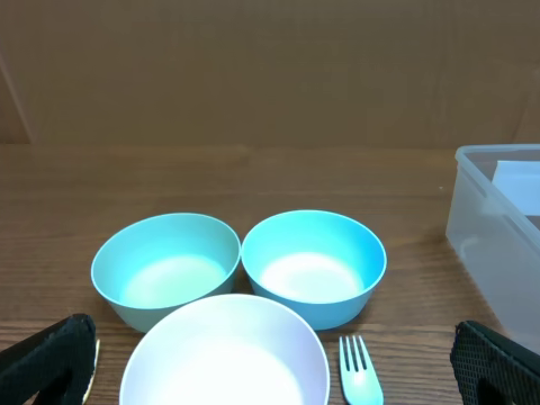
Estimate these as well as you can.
Which side would I find the container at pixel (x=539, y=270) on relative to my fingers, left or right?

right

Which side would I find the teal cup at pixel (x=164, y=264) on relative to my fingers, left or right?

left

Which side would I find the blue fork at pixel (x=359, y=383) on relative to my fingers, left or right?

right

What vertical jog, in the gripper's frame, puts the fingertips in line with the blue fork at pixel (x=359, y=383)? Use metres. Roughly is fine.

down 0.15

How far must I push the gripper forward so the fingertips line up with the container at pixel (x=539, y=270)? Use metres. Roughly is fine. Leave out the unit.

0.12

